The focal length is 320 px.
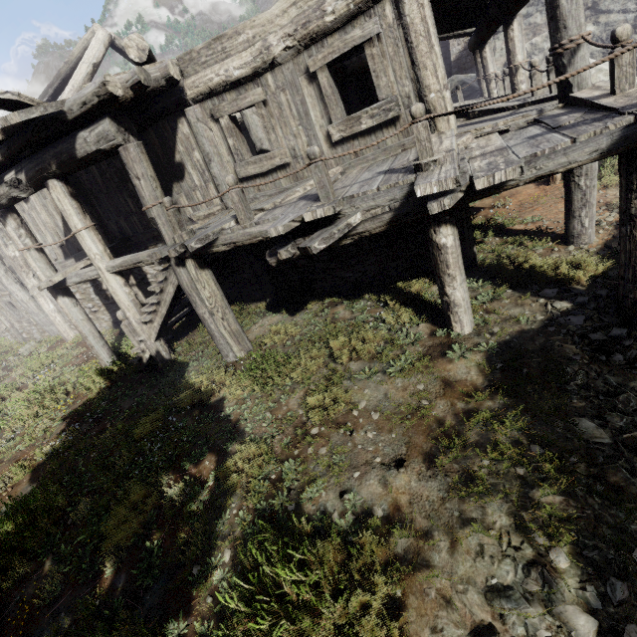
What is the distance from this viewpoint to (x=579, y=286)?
16.9 feet

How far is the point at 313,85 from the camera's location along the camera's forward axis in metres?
6.05

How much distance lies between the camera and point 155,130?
7.51 m

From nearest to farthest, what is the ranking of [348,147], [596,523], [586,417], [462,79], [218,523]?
[596,523]
[586,417]
[218,523]
[348,147]
[462,79]

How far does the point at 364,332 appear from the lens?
593cm

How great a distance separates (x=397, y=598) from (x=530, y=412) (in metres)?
2.46

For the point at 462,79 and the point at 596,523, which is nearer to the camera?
the point at 596,523

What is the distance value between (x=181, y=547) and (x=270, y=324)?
198 inches

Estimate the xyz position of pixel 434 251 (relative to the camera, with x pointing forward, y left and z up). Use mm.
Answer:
(4781, -1741, 1009)

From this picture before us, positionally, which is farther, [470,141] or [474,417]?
[470,141]

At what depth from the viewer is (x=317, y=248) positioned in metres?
4.41

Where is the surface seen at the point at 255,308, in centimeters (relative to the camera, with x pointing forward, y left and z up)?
(912, 181, 30)

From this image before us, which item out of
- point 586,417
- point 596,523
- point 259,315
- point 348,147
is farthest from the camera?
point 259,315

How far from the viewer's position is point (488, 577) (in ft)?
9.00

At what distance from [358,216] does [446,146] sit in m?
1.75

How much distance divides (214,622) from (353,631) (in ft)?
5.23

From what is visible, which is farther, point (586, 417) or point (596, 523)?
point (586, 417)

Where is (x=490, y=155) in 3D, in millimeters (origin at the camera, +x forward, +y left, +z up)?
(4375, -2358, 2235)

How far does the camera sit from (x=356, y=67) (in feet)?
35.6

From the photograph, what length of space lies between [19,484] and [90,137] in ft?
22.9

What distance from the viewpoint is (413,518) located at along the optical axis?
3334mm

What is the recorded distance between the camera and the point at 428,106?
5.57m

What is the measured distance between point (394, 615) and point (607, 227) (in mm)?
7351
